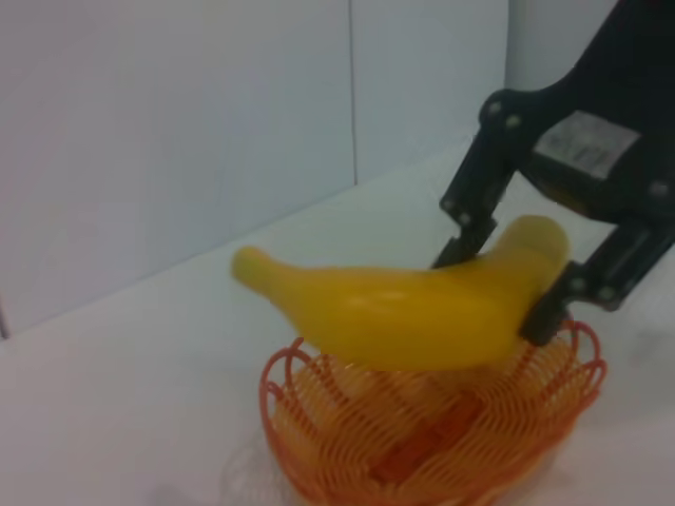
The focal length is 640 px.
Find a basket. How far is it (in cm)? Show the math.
Pixel: (360, 436)
Edges: (265, 430), (582, 410)
Size in pixels = sqrt((582 - 265)^2 + (430 - 410)^2) = 318 px
Physical size: about 13.8 cm
Depth = focal length * physical size / size in pixels = 640 * 13.8 / 318 = 27.8 cm
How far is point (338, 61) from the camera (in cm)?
61.9
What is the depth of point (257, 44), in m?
0.533
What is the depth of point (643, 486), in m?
0.284
